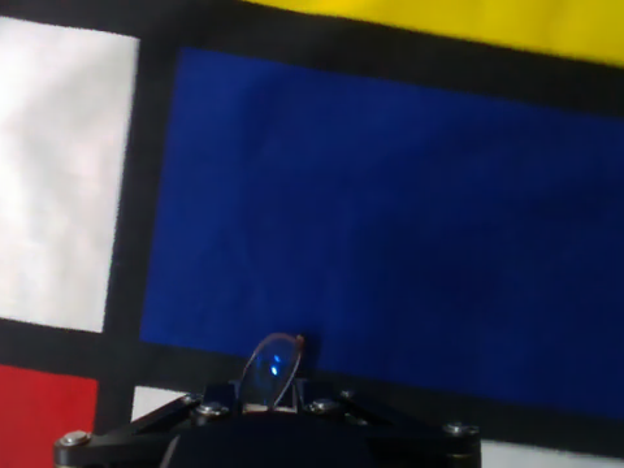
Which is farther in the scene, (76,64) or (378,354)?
(378,354)

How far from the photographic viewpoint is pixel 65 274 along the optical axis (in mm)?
309

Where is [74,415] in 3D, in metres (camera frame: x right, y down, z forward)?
(-0.132, 0.101, 0.322)

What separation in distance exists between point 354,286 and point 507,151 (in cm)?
10.4

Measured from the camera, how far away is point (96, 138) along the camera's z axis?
298 millimetres

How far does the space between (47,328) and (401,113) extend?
0.220 meters

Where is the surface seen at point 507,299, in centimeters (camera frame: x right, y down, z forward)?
(10.3, 3.4, 31.7)

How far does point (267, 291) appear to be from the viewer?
1.028 feet

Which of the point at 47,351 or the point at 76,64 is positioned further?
the point at 47,351

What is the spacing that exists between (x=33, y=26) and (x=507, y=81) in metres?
0.240

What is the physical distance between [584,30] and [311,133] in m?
0.142

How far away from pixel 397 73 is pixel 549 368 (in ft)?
0.575

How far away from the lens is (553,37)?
297 millimetres

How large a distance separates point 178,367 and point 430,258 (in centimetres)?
14.8

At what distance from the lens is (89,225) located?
30.5 cm

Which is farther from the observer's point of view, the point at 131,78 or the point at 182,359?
the point at 182,359

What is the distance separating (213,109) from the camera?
0.978 feet

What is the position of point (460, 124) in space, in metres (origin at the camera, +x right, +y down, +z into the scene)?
(0.075, -0.056, 0.303)

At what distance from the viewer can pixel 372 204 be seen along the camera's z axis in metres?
0.308

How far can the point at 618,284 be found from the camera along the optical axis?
1.039 ft

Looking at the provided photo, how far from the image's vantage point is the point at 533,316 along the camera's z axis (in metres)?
0.318
